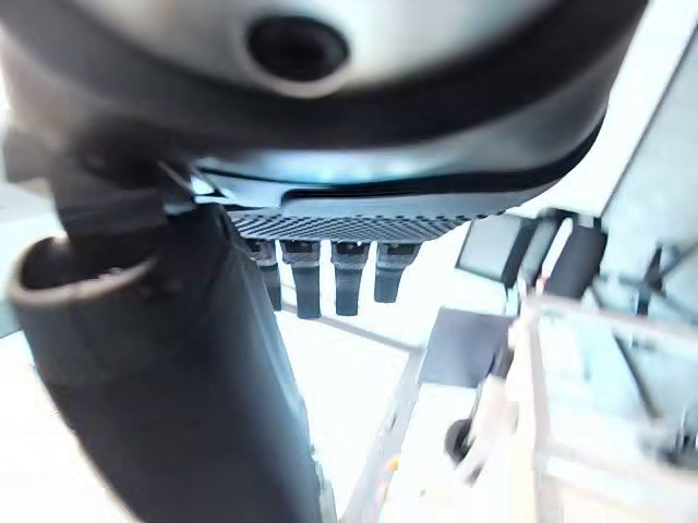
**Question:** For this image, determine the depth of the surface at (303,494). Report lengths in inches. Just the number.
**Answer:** 3.0

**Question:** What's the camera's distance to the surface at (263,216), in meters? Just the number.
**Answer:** 0.075

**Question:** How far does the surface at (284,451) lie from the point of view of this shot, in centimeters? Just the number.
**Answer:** 7.0

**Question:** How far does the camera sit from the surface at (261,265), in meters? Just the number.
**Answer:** 0.144

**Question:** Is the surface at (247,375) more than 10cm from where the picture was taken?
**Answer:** No

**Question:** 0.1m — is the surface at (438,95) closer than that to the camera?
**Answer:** Yes

